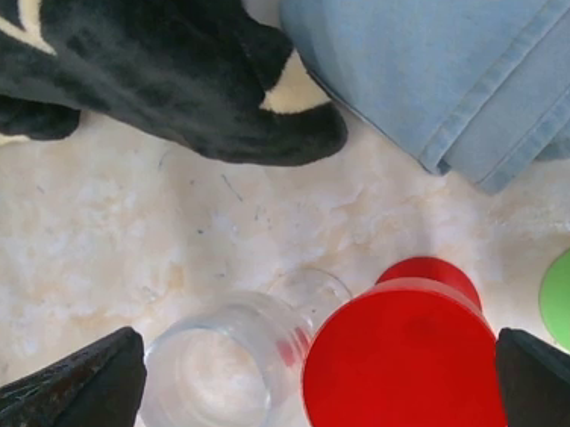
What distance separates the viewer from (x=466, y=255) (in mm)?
378

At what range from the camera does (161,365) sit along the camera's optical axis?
0.243 m

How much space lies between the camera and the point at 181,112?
35.2 centimetres

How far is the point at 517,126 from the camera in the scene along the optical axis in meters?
0.328

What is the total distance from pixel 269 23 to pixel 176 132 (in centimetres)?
10.3

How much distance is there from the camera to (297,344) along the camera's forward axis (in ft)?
0.910

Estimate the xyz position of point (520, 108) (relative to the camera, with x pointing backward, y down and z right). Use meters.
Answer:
(-0.327, -0.059, 0.132)

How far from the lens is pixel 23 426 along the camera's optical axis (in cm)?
9.1

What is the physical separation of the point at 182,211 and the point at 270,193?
2.62 inches

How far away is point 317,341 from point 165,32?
172 millimetres

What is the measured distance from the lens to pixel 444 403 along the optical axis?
0.726 feet

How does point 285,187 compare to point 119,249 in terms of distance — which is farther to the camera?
point 119,249

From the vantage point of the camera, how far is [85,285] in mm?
455

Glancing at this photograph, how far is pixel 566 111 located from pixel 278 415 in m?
0.225

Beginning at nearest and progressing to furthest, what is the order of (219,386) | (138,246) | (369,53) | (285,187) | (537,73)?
(219,386) < (537,73) < (369,53) < (285,187) < (138,246)

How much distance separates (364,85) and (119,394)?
0.270 meters

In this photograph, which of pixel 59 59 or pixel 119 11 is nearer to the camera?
pixel 119 11

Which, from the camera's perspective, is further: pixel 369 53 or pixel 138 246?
pixel 138 246

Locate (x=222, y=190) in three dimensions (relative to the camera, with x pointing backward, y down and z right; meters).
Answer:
(-0.425, -0.016, -0.043)

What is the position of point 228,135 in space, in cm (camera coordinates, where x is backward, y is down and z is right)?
(-36.3, -4.6, -3.3)

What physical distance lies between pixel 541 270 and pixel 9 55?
33.3cm

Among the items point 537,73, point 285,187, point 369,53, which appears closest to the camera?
point 537,73

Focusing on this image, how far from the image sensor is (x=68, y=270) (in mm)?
459
